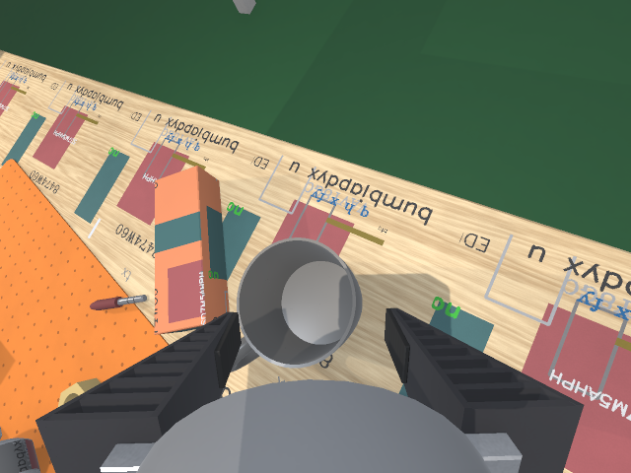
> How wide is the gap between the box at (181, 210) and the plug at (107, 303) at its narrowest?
4 cm
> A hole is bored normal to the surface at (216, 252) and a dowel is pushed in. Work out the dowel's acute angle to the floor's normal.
90 degrees
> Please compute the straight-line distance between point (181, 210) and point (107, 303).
12 cm
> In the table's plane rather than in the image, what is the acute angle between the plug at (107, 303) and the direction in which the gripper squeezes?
5 degrees
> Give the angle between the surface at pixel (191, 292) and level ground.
0 degrees
